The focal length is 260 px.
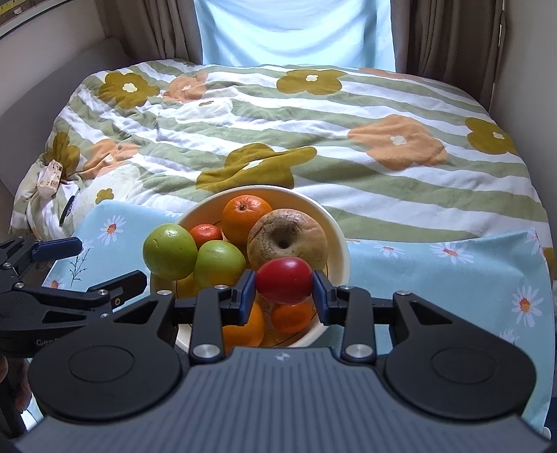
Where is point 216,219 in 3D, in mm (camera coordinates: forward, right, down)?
(299, -76, 7)

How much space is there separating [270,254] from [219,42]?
1.565 meters

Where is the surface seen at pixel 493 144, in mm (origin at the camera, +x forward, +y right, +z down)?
(602, 681, -224)

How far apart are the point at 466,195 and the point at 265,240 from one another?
0.542 meters

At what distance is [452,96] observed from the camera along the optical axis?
2.733 feet

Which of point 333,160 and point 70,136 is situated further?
point 70,136

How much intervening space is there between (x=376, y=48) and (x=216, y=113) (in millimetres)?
962

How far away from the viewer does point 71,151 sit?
30.07 inches

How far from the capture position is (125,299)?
15.0 cm

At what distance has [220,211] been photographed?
0.299 metres

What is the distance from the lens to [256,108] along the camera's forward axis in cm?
84.3

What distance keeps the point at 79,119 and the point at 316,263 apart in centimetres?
120.8

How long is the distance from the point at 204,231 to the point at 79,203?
67.3 cm

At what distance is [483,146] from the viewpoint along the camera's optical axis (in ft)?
1.987

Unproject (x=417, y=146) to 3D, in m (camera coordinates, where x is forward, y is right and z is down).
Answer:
(0.629, 0.374, -0.186)

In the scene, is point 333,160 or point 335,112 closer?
point 333,160

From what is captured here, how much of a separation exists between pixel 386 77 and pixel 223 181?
0.814 m

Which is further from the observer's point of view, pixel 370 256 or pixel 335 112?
pixel 335 112

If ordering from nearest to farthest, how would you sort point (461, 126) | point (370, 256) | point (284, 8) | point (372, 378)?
1. point (372, 378)
2. point (370, 256)
3. point (461, 126)
4. point (284, 8)

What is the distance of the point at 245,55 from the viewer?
1330 mm

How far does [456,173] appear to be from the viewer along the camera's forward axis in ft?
1.809

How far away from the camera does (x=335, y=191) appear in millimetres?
567

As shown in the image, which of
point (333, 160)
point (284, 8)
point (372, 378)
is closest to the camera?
point (372, 378)
